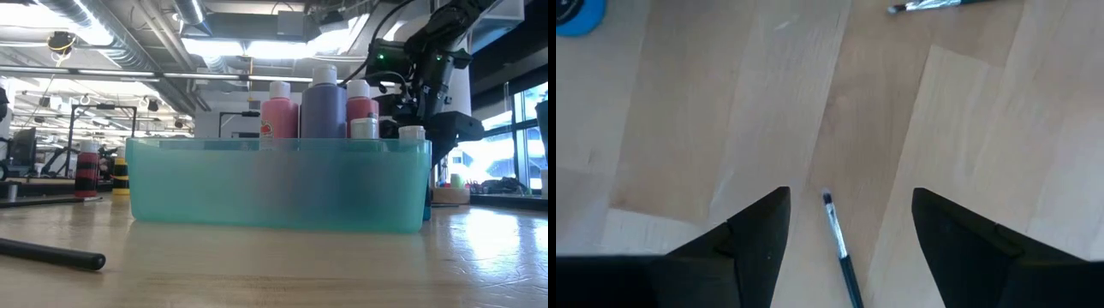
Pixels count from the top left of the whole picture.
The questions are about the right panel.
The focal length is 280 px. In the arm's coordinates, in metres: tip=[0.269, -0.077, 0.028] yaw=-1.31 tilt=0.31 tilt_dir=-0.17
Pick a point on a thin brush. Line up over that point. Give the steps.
Thin brush: pixel (840, 249)
Going straight down, the gripper lands at: (837, 179)
Gap right in the image ≈ 0.002 m
Gap up in the image ≈ -0.039 m
Image right, in the arm's axes = (cos(yaw), sin(yaw)) = (cos(-1.31), sin(-1.31)) = (0.258, -0.966)
Image up, in the arm's axes = (-sin(yaw), cos(yaw)) = (0.966, 0.258)
Move = gap right × image right + gap up × image up = 0.002 × (0.258, -0.966) + (-0.039) × (0.966, 0.258) = (-0.037, -0.012) m
Goal = tip + move = (0.269, -0.077) + (-0.037, -0.012) = (0.232, -0.089) m
Distance to move = √((-0.037)² + (-0.012)²) = 0.039 m
Lined up to begin with (within 0.02 m)? 0.039 ≥ 0.02, so no
